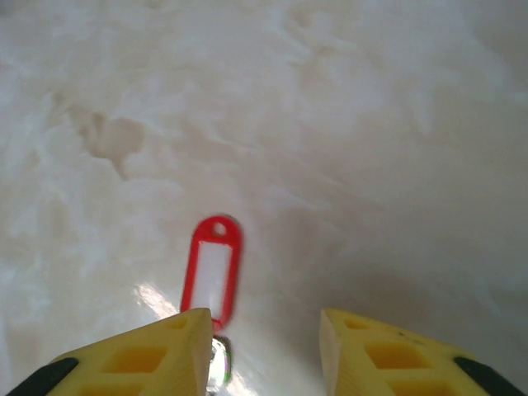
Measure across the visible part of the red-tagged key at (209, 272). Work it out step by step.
Real size ≈ 2.3 cm
Edges: (186, 269), (238, 277)
Size in pixels = √((238 − 186)² + (277 − 269)²) = 53 px
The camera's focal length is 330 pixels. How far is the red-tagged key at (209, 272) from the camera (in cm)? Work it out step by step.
Depth = focal length × real size ÷ size in pixels = 330 × 2.3 ÷ 53 = 14.3 cm
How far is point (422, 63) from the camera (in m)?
0.124
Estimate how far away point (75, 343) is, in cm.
15.4
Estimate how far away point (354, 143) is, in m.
0.127
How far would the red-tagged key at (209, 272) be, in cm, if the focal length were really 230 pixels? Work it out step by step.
Depth = focal length × real size ÷ size in pixels = 230 × 2.3 ÷ 53 = 10.0 cm
